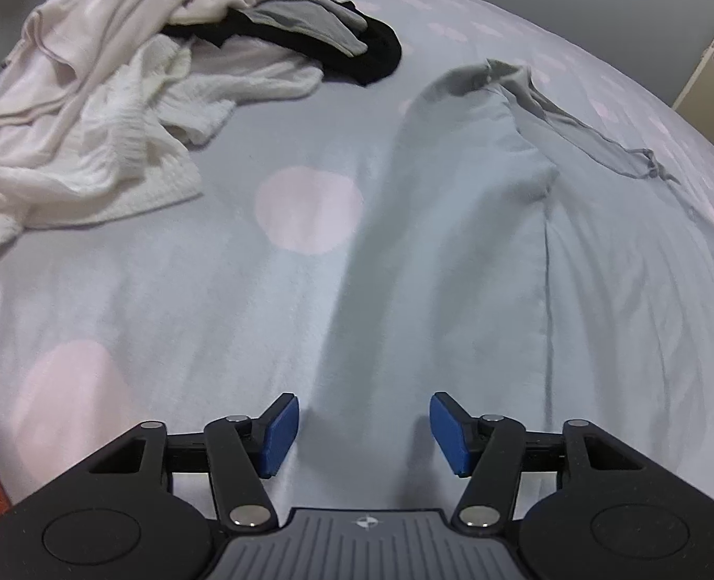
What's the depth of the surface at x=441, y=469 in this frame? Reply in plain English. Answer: The distance from the camera to the surface at x=441, y=469 is 159 mm.
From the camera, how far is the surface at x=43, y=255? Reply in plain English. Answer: The surface at x=43, y=255 appears at a camera distance of 175 mm.
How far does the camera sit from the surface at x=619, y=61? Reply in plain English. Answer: The surface at x=619, y=61 lies at roughly 1373 mm from the camera.
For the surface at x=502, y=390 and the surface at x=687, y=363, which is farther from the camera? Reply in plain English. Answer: For the surface at x=502, y=390 versus the surface at x=687, y=363, the deeper object is the surface at x=687, y=363.
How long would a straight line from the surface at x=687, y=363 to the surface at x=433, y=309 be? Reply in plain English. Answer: Straight-line distance, the surface at x=687, y=363 to the surface at x=433, y=309: 238 mm.
